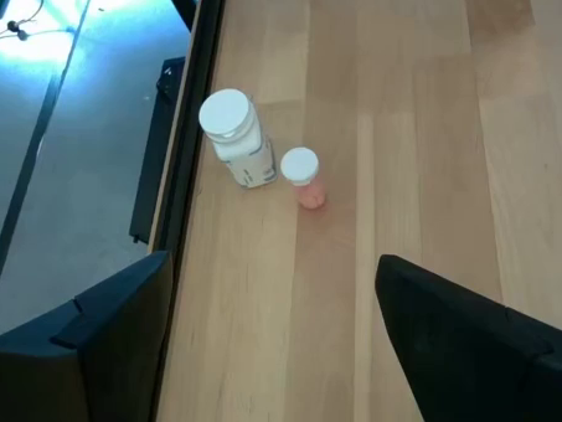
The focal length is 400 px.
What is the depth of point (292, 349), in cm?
29.5
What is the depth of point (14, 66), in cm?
210.4
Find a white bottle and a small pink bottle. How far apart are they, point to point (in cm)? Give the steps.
White bottle: at (228, 117), depth ≈ 28.9 cm
Small pink bottle: at (300, 160), depth ≈ 28.2 cm
Gap across the image ≈ 6.0 cm
Depth gap = 28.9 − 28.2 = 0.7 cm
Distance = √(gap across the image² + depth gap²) = √(6.0² + 0.7²) = 6.0 cm
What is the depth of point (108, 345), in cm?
6.8
